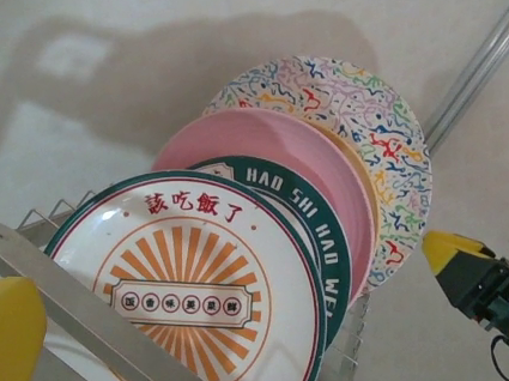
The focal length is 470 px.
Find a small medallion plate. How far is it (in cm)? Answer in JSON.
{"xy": [192, 295], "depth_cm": 29.2}
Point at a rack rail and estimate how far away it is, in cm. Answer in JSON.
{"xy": [72, 295], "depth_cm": 21.7}
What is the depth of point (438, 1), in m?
0.700
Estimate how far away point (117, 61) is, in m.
0.504
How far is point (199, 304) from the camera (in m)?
0.291
